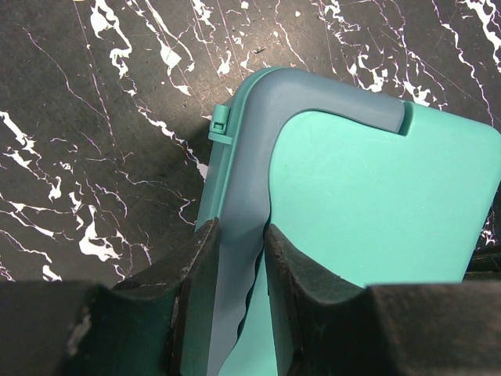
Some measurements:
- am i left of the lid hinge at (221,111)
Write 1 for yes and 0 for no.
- 0
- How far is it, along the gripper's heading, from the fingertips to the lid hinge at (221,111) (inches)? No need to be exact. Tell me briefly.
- To be level with the lid hinge at (221,111), the gripper must still advance 2 in.
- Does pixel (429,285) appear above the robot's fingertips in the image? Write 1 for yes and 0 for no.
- 0.
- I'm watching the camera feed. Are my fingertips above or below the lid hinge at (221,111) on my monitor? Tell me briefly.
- The fingertips appear below the lid hinge at (221,111) in the 2D image.
